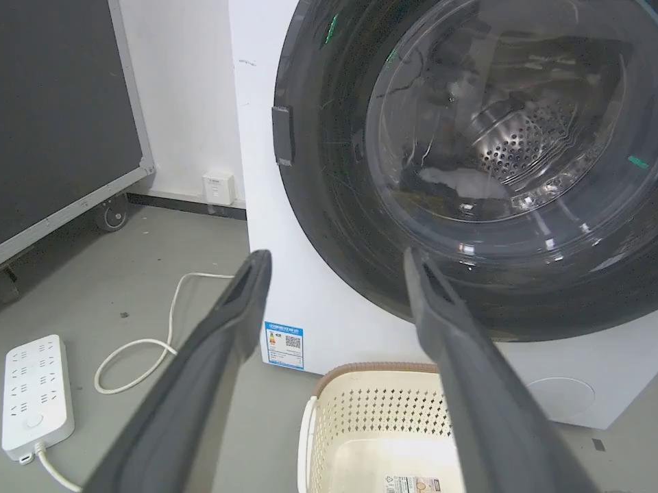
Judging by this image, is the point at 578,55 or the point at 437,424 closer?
the point at 578,55

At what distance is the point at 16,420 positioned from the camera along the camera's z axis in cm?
54.9

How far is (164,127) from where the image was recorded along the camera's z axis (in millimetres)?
1066

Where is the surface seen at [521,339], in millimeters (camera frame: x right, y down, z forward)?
(248, 121, 420)

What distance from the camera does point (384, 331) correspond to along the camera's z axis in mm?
526

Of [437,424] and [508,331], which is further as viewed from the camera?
[437,424]

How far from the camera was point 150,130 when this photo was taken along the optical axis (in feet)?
3.56

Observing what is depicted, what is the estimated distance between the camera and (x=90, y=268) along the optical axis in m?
0.95

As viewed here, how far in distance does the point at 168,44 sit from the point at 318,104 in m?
0.83

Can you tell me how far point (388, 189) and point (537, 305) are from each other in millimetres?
228

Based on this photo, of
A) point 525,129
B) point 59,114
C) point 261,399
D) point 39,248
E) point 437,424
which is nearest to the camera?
point 525,129

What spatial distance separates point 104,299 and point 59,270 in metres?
0.23

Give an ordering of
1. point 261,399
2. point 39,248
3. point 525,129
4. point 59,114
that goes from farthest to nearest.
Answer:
1. point 39,248
2. point 59,114
3. point 261,399
4. point 525,129

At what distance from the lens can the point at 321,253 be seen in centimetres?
43.5

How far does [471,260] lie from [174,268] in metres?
0.81

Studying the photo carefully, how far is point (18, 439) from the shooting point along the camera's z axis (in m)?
0.52

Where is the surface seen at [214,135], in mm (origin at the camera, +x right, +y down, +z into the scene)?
(-355, -343, 1039)

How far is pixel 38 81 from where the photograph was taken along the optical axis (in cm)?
72.6

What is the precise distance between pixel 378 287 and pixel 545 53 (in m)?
0.32

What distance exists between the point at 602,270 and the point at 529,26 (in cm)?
26.8

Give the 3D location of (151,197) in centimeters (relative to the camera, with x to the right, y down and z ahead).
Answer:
(-64.9, -17.9, 124.1)

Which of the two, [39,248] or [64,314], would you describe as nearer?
[64,314]

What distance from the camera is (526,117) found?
354 millimetres
